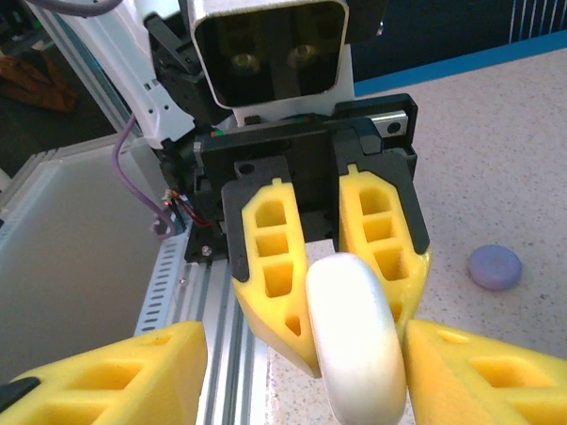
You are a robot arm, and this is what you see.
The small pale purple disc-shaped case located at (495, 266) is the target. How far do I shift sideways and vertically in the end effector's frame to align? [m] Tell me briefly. You'd move 0.196m to the right and 0.147m down.
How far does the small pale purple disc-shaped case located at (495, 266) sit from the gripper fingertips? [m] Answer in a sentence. The distance from the fingertips to the small pale purple disc-shaped case is 0.339m.
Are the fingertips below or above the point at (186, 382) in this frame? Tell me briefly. The fingertips appear above the point at (186, 382) in the frame.
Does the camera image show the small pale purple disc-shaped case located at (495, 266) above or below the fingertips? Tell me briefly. In the camera image, the small pale purple disc-shaped case located at (495, 266) is above the fingertips.
